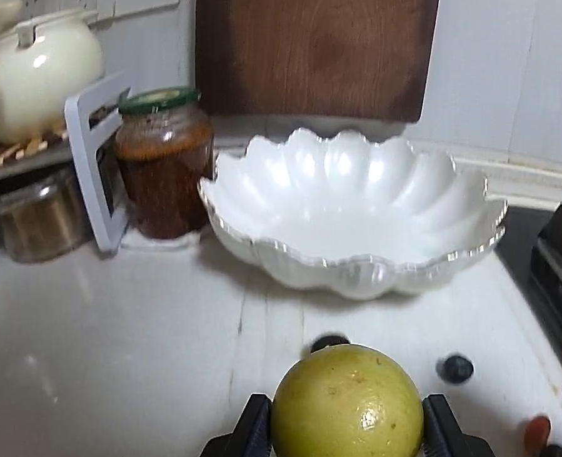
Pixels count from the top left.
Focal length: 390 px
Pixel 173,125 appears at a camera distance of 34.2cm.
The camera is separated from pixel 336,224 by 39.2cm.
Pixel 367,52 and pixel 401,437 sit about 40.8cm from each other.
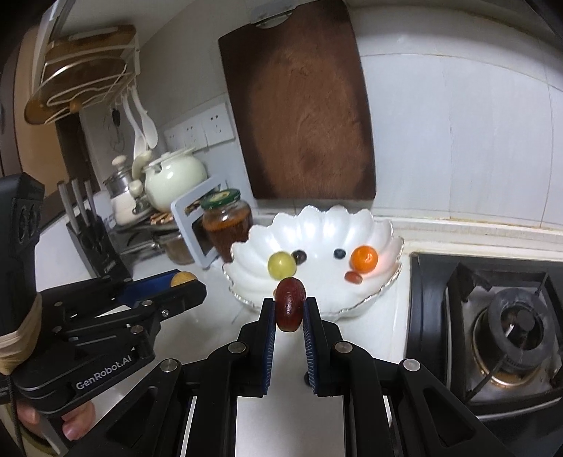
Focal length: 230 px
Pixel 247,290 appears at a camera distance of 33.2cm.
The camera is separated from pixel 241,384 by 6.3cm.
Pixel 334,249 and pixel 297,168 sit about 17.0cm from each other.
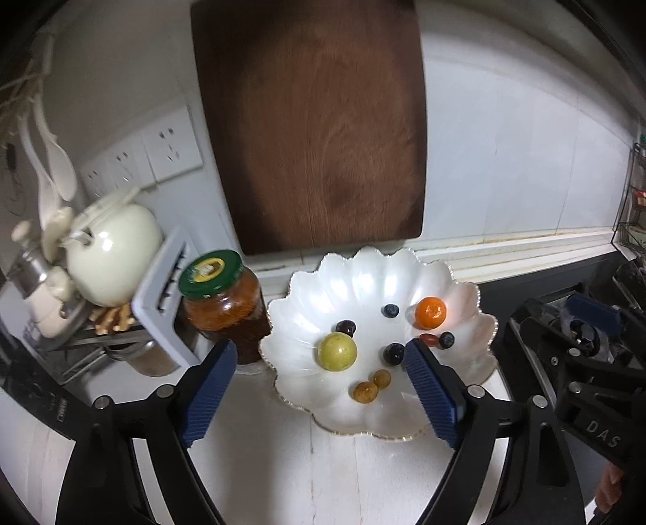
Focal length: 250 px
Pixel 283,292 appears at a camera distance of 42.3cm.
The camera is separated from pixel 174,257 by 28.7cm.
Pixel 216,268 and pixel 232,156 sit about 13.7cm from each other.
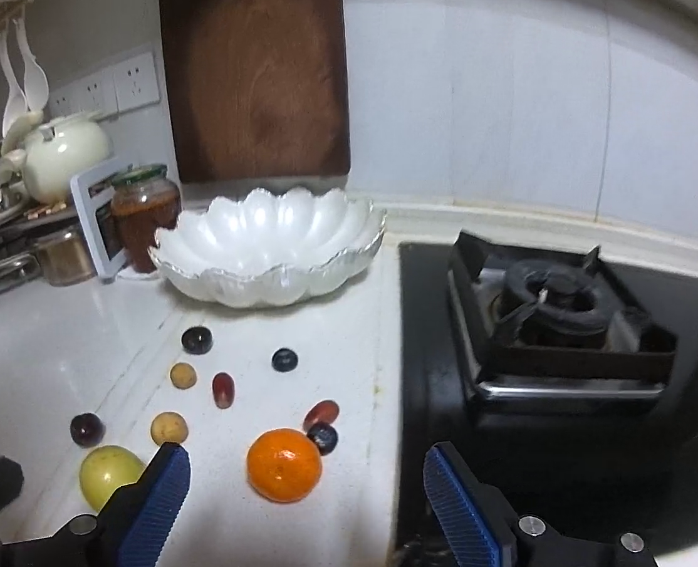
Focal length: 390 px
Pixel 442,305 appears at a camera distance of 39.6cm.
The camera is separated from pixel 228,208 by 53.9cm.
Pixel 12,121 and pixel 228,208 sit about 43.2cm from each other.
